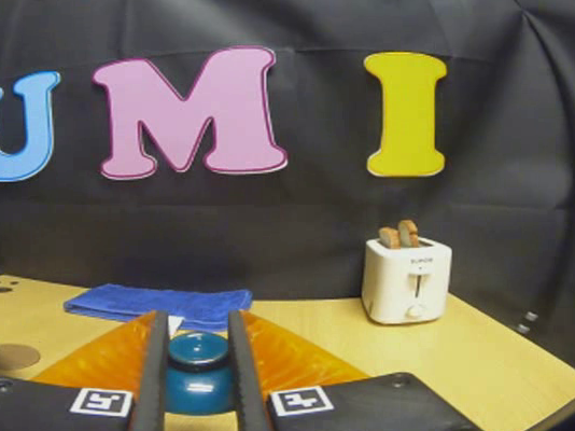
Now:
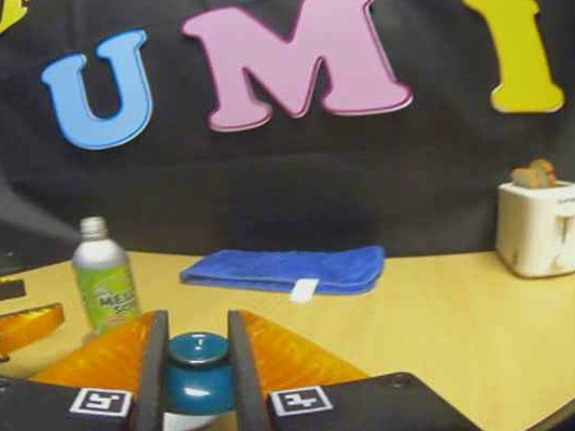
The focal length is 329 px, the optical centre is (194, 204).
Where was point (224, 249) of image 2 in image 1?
[108, 283]
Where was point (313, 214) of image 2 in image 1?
[187, 260]
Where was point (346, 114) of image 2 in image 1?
[224, 173]
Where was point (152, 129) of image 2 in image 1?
[50, 169]
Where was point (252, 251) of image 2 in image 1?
[131, 288]
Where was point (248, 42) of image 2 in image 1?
[148, 96]
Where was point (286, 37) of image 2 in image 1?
[184, 94]
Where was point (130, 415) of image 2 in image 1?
on the gripper
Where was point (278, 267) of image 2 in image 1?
[151, 304]
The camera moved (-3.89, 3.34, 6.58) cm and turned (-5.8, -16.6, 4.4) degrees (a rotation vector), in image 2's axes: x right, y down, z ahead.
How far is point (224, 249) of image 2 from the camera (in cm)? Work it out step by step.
Same point in image 1: (108, 283)
Lens distortion: too large to triangulate
Depth ≈ 71.9 cm
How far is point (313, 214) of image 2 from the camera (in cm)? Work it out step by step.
Same point in image 1: (187, 260)
Lens distortion: too large to triangulate
Depth ≈ 58.8 cm
